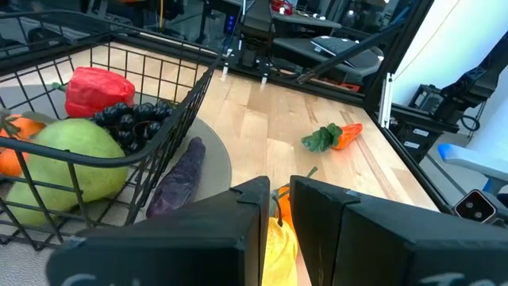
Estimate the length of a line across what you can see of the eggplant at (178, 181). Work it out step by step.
Physical size ≈ 3.5 cm
Endpoints: (167, 173), (195, 193)
Size in the image = √((195 - 167)² + (193 - 173)²) = 34 px
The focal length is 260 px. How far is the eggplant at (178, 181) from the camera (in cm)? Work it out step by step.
Distance = focal length × physical size / size in the image = 260 × 3.5 / 34 = 26.8 cm
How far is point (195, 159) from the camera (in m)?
0.299
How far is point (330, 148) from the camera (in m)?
0.480
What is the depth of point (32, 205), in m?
0.197
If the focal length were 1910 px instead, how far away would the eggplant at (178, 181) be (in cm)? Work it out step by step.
Distance = focal length × physical size / size in the image = 1910 × 3.5 / 34 = 196.6 cm
